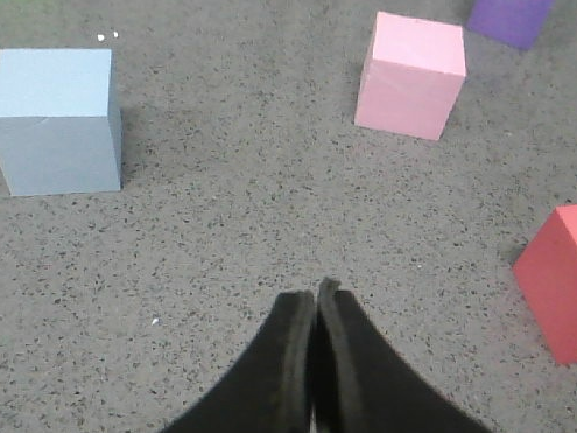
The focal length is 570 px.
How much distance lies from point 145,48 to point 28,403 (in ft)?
0.90

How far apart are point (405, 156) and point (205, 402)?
336 mm

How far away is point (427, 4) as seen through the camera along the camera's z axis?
52.8cm

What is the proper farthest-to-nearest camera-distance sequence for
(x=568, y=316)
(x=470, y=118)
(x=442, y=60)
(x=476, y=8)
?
(x=476, y=8) > (x=470, y=118) > (x=442, y=60) > (x=568, y=316)

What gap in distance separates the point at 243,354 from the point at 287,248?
24.2 cm

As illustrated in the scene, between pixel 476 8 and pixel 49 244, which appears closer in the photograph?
pixel 49 244

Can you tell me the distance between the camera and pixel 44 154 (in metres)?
0.32

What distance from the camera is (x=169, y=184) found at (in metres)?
0.36

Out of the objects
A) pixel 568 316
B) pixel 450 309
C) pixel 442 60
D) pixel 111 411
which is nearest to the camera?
pixel 111 411

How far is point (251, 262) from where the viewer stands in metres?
0.33

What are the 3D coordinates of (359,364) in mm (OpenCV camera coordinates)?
(11, 23, 88)

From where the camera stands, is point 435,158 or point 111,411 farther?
point 435,158

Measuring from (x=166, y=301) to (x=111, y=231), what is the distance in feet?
0.19

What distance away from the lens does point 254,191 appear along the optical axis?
359 mm

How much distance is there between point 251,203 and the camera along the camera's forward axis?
13.90 inches

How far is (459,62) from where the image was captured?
0.37 m

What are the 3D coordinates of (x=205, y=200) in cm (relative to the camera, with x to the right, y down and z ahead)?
(-5.0, -1.0, 35.2)

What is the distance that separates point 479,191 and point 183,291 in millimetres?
204

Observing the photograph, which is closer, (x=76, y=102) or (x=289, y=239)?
(x=76, y=102)

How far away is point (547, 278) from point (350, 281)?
107 millimetres

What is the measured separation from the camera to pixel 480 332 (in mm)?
312

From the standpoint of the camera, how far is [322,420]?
0.333ft

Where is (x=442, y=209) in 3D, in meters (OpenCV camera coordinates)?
(0.100, -0.005, 0.366)
